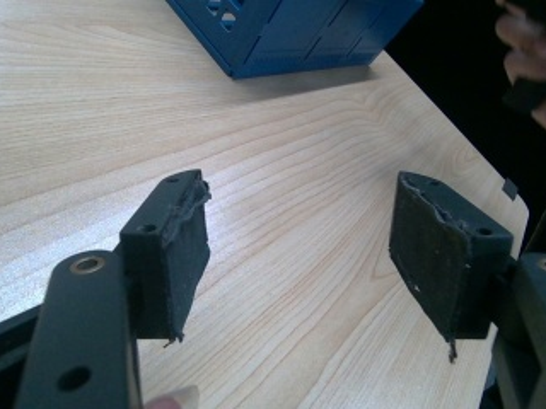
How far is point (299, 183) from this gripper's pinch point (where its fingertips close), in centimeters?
14.9

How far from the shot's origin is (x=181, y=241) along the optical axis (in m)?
0.086

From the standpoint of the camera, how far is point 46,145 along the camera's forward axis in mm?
173

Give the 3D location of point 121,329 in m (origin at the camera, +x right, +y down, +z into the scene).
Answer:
(-0.023, 0.019, 0.057)

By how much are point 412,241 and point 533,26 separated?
0.801 feet

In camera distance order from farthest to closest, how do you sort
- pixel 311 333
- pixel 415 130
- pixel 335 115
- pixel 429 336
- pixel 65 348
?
pixel 415 130 > pixel 335 115 > pixel 429 336 > pixel 311 333 > pixel 65 348

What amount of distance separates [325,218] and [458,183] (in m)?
0.227

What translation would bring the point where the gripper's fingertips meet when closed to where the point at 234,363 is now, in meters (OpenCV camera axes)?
(-0.022, 0.074, 0.054)

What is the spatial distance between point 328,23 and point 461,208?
26.6 centimetres

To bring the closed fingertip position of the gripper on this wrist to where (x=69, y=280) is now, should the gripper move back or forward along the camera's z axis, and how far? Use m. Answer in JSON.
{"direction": "back", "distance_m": 0.038}

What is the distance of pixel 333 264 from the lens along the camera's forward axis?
22.8 centimetres

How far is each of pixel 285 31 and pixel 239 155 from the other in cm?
10.7

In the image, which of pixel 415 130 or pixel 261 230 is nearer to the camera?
pixel 261 230

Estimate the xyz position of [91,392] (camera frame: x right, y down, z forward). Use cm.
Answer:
(-2.3, 2.4, 4.7)

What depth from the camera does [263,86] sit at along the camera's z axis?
302 millimetres

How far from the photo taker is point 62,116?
186 mm

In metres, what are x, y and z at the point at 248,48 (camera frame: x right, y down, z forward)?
(-0.018, -0.111, 0.263)

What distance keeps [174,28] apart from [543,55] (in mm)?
264

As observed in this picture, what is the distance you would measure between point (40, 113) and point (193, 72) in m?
0.112

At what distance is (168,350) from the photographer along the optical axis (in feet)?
0.495

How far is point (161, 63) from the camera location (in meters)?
0.249

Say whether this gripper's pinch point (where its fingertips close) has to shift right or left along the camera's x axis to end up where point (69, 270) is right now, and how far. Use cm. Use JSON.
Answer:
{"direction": "left", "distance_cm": 4.6}

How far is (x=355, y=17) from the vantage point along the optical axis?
0.329 meters

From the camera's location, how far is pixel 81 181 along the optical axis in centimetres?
17.2

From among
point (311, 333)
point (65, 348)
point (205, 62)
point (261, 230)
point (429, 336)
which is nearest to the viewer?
point (65, 348)

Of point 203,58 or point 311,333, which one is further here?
point 203,58
